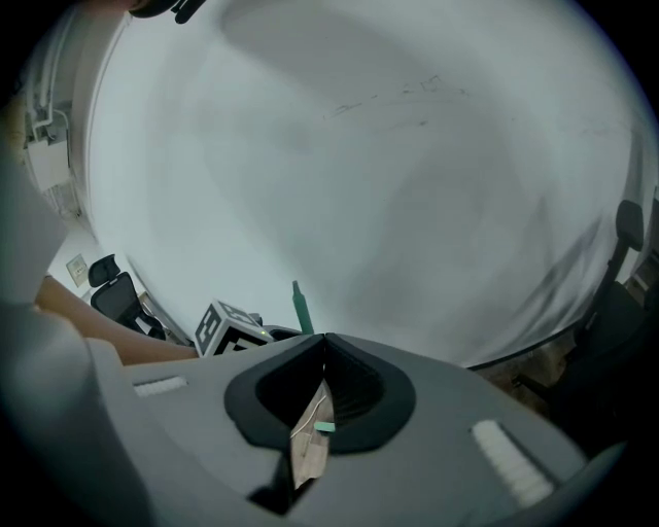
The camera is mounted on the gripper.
What's the depth to pixel (206, 267) in cm? Tell me briefly.
Answer:
Pixel (206, 267) sits about 39.7 cm away.
what is distance of pixel (458, 306) to the camera
Report lengths in cm. Tell me briefly.
Answer:
29.6 cm or so.
What's the straight distance from pixel (206, 267) over to pixel (285, 204) in cm? Tell me briefly.
Answer:
Just about 34.3 cm.
Estimate how far from the lens pixel (324, 322) is. Report lengths in cm. Tell me briefly.
Answer:
It's about 41.3 cm away.
